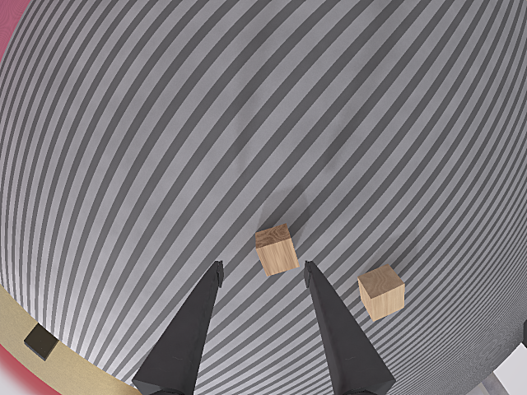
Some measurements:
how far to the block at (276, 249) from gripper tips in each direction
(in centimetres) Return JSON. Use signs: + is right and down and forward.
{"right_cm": 1, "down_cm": 0, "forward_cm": 2}
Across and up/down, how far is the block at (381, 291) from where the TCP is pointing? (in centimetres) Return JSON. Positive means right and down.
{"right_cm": 12, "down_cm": 5}
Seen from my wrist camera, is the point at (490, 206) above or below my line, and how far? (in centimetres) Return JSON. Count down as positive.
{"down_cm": -2}
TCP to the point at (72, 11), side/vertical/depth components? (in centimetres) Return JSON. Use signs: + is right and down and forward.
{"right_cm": -20, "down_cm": -25, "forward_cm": 4}
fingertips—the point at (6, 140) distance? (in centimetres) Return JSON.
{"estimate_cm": 36}
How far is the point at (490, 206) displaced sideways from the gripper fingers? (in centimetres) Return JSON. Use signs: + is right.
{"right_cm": 32}
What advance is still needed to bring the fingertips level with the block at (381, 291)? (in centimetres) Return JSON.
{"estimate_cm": 2}
